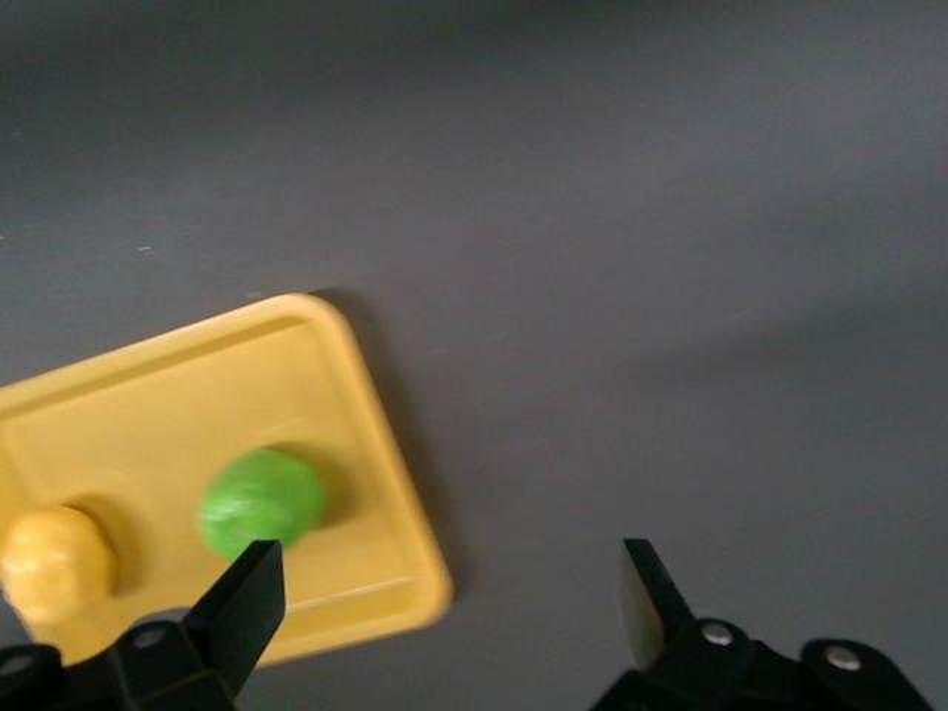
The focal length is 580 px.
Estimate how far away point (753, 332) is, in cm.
38.4
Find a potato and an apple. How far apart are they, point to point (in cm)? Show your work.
Potato: at (55, 560), depth ≈ 38.8 cm
Apple: at (262, 502), depth ≈ 35.8 cm
Difference across the image ≈ 16.1 cm
Depth difference = 38.8 − 35.8 = 3.0 cm
Distance = √(difference across the image² + depth difference²) = √(16.1² + 3.0²) = 16.4 cm
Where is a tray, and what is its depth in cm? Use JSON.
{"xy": [147, 414], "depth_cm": 41.6}
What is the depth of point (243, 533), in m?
0.36
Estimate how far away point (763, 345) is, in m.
0.39
